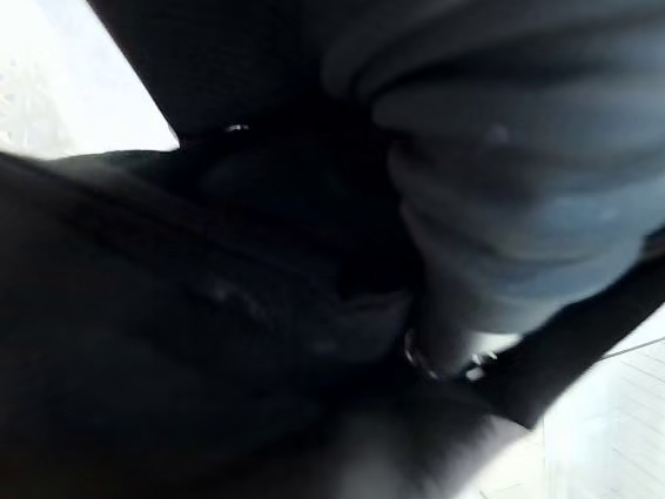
If I'm looking through this camera, how far away is the point at (417, 416)? No need to be exact. Write numbers in words.
Nine centimetres
How far into the scene is the point at (575, 248), counting from the camera? No need to be exact. Write numbers in words.
Six centimetres
What's the distance from my viewpoint to the point at (120, 216)? No need to be exact. Write numbers in words.
Eight centimetres
